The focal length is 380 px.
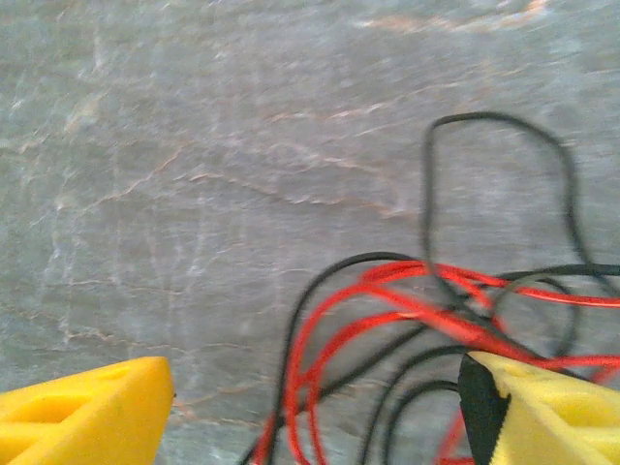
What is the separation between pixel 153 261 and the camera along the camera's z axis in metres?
0.166

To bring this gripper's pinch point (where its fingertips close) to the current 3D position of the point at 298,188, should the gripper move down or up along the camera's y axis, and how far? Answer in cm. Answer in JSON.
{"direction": "up", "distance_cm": 5.5}

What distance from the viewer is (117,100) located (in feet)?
0.608

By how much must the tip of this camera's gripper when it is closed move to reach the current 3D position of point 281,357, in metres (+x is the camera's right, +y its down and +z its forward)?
(-0.011, 0.017, 0.063)

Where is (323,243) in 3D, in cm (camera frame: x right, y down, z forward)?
(0.8, 0.5, 16.9)

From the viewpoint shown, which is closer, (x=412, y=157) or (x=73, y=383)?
(x=73, y=383)

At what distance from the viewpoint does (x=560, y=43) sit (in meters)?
0.195

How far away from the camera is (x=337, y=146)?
180 millimetres

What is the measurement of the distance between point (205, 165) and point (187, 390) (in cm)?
9.8

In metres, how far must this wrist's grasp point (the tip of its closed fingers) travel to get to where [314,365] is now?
0.066

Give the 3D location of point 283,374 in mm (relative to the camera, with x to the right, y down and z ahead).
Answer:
(-9, 57, 155)

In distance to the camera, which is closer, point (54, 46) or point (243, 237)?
point (243, 237)

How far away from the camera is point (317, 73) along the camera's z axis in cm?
18.9

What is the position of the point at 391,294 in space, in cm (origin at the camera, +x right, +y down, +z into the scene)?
(3.7, 2.6, 16.3)

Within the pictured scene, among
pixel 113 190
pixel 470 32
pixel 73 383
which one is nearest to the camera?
pixel 73 383

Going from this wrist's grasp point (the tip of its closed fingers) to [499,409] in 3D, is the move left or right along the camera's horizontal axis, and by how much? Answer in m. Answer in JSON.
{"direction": "right", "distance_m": 0.037}

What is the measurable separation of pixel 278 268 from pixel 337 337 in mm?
38

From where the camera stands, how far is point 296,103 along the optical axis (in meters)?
0.185

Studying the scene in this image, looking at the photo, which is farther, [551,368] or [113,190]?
[113,190]

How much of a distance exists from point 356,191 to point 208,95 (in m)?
0.086

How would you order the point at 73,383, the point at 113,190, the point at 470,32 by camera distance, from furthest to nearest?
the point at 470,32 → the point at 113,190 → the point at 73,383

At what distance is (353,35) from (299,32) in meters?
0.027

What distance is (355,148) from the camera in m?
0.180

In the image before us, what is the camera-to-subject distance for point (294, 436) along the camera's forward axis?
14.8cm

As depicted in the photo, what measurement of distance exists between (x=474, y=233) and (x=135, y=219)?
152 mm

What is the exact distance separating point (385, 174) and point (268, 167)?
5.4cm

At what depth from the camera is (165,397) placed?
95mm
